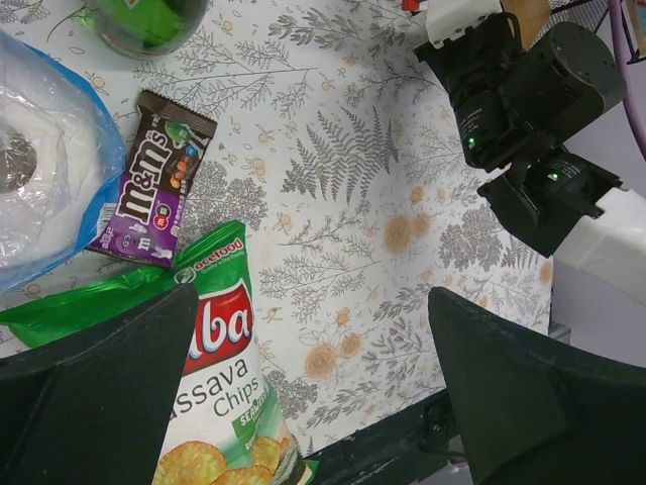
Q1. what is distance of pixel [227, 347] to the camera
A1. Around 11.5 inches.

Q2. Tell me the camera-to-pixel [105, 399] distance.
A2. Around 3.3 inches.

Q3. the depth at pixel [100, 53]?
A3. Around 11.3 inches.

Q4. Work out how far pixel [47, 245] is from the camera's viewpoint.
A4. Around 7.2 inches.

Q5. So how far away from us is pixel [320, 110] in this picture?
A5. Around 15.5 inches.

